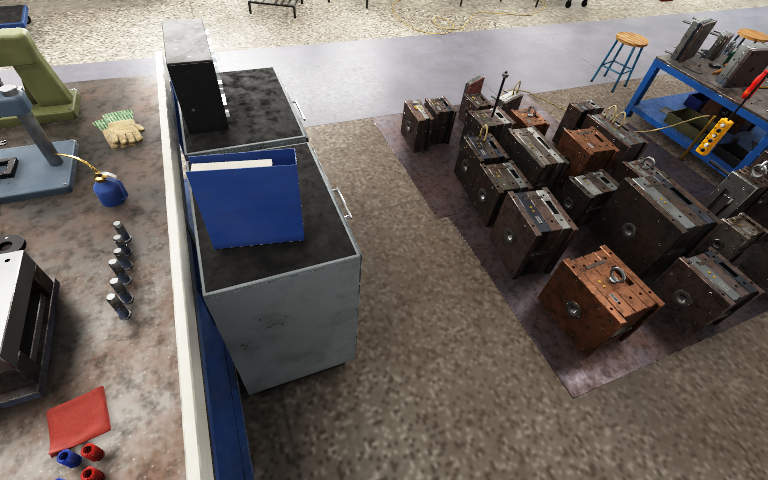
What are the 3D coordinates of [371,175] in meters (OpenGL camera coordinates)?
(-0.092, 0.473, -2.913)

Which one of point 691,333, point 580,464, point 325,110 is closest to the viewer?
point 580,464

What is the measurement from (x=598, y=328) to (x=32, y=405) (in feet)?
6.979

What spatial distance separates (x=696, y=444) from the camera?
6.011 feet

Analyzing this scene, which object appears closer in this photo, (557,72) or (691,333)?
(691,333)

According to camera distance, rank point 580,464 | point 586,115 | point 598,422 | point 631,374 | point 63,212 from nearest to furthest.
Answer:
point 63,212
point 580,464
point 598,422
point 631,374
point 586,115

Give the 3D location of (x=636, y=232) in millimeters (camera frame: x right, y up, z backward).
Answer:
(1496, 44, -2354)

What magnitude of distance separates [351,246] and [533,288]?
56.78 inches

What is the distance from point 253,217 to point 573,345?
5.868ft

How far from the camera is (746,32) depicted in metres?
4.251

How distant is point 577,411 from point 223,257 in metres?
1.736

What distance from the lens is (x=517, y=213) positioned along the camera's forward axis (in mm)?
2223

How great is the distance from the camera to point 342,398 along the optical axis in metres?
1.840

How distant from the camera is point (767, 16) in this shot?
624.9cm

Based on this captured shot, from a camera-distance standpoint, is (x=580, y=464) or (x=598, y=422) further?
(x=598, y=422)

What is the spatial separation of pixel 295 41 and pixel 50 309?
3951 millimetres

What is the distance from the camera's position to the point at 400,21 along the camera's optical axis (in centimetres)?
490.0

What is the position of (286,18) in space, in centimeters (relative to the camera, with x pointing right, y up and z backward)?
(-114.8, 260.8, -467.7)

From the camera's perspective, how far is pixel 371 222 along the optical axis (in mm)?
2598

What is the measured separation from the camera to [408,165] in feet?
9.901

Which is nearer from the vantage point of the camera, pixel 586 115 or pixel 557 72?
pixel 586 115

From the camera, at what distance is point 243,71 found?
2045 mm

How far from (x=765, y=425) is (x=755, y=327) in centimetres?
62.1
